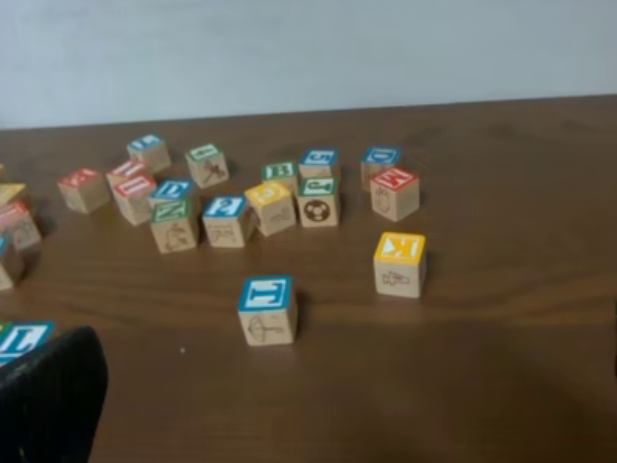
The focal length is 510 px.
Where is the block located at (267, 306) left-right relative to the gripper fingers, and how far? Measure in inches. Tell me briefly.
=> 2.0 inches to the left, more or less.
Compute the distance along the gripper's forward axis from the finger tips to the block located at (267, 306). Measure in inches. Tell me briefly.
=> Close to 6.8 inches.
